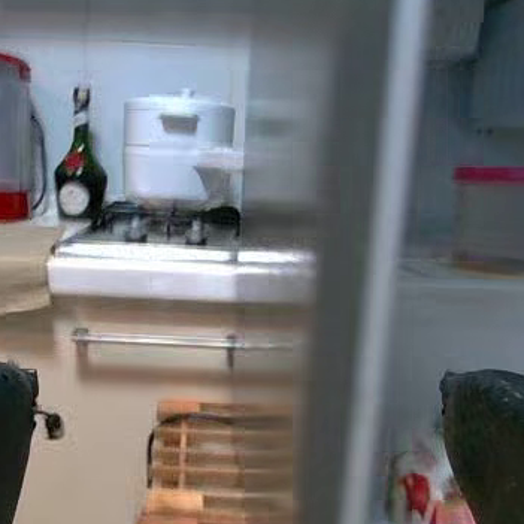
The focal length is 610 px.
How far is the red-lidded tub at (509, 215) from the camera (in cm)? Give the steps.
Actual size ≈ 6.4 cm
Edges: (507, 274), (511, 166)
Size in pixels = √((511 − 507)² + (274 − 166)²) = 108 px
Depth = focal length × actual size / size in pixels = 610 × 6.4 / 108 = 36.1 cm
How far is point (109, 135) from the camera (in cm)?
112.9
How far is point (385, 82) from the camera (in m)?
0.235
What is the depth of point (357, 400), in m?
0.275
